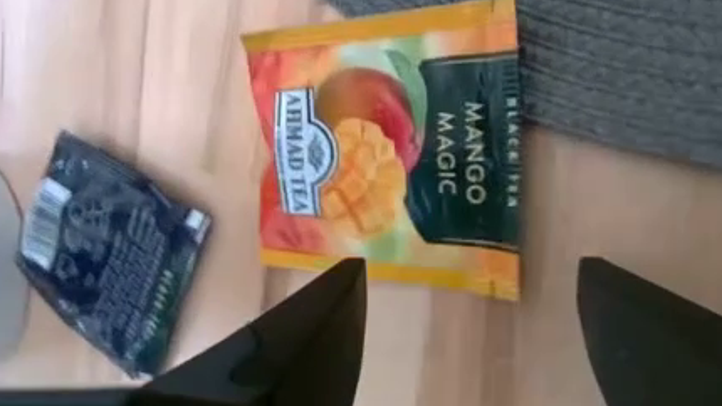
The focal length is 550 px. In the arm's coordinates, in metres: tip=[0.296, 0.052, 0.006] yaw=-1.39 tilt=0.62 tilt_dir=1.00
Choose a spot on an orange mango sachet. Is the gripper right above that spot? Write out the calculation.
Orange mango sachet: pixel (388, 143)
Where the gripper would land: (500, 278)
Offset right in the image ≈ -0.026 m
Offset up in the image ≈ 0.031 m
Image right, in the arm's axes = (cos(yaw), sin(yaw)) = (cos(-1.39), sin(-1.39)) = (0.180, -0.984)
Image up, in the arm's axes = (-sin(yaw), cos(yaw)) = (0.984, 0.180)
Move = offset right · image right + offset up · image up = -0.026 · (0.180, -0.984) + 0.031 · (0.984, 0.180) = (0.026, 0.031) m
New position = tip + move = (0.296, 0.052) + (0.026, 0.031) = (0.322, 0.083) m
Distance to move = √(0.026² + 0.031²) = 0.040 m
Lined up (within 0.02 m)? 0.040 ≥ 0.02, so no
